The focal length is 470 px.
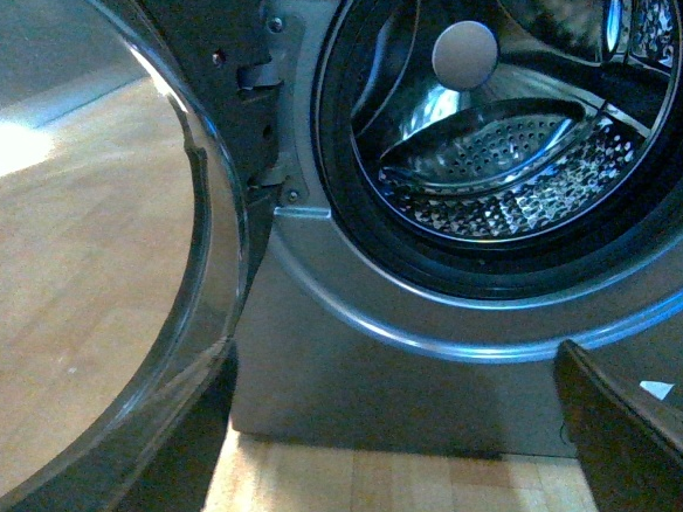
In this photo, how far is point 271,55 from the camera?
0.369m

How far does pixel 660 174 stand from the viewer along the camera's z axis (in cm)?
45.2

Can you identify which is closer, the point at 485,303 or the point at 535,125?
the point at 485,303

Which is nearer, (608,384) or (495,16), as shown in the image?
(608,384)

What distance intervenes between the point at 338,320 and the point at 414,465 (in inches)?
10.51

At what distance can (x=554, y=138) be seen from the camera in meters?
0.752

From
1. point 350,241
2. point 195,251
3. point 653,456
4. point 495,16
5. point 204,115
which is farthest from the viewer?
point 495,16

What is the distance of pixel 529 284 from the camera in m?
0.505

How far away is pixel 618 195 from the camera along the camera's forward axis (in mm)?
501

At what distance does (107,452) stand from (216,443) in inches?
1.08

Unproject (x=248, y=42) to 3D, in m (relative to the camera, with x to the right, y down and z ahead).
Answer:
(-0.066, -0.151, 0.332)

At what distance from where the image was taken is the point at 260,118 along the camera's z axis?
1.194 ft

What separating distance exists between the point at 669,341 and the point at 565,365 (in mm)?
520

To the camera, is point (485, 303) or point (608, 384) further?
point (485, 303)

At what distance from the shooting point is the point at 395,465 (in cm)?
63.7

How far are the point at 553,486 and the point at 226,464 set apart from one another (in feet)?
1.461

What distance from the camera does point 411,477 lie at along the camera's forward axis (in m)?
0.623

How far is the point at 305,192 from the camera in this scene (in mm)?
444

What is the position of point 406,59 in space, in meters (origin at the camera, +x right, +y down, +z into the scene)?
(0.107, -0.324, 0.771)

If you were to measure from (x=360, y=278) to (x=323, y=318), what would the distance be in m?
0.068

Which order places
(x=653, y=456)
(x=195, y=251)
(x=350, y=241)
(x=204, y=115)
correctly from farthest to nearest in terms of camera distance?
1. (x=350, y=241)
2. (x=195, y=251)
3. (x=204, y=115)
4. (x=653, y=456)

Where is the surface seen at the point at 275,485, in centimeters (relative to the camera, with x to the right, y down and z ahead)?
(-8.7, 30.3, 60.8)

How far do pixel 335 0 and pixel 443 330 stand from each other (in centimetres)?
34.7
